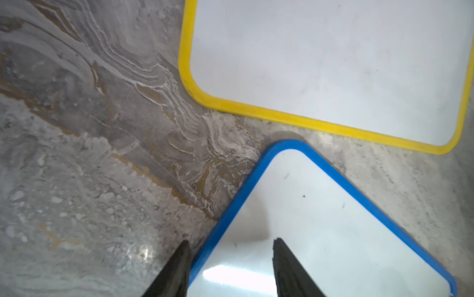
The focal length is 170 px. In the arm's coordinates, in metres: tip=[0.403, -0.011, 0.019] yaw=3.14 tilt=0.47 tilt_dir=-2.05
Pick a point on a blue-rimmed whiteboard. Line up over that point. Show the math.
Blue-rimmed whiteboard: pixel (295, 201)
Where the gripper would land: (230, 240)
Offset right in the image ≈ 0.042 m
Offset up in the image ≈ 0.019 m
Image right, in the arm's axes = (cos(yaw), sin(yaw)) = (cos(3.14), sin(3.14)) = (-1.000, 0.002)
Image up, in the arm's axes = (-sin(yaw), cos(yaw)) = (-0.002, -1.000)
Move = offset right * image right + offset up * image up = 0.042 * (-1.000, 0.002) + 0.019 * (-0.002, -1.000) = (-0.042, -0.019) m
Target = tip + move = (0.403, -0.011) + (-0.042, -0.019) = (0.361, -0.030) m
Length of the move = sqrt((-0.042)^2 + (-0.019)^2) = 0.046 m
Lined up before the move (within 0.02 m)? 0.046 >= 0.02, so no
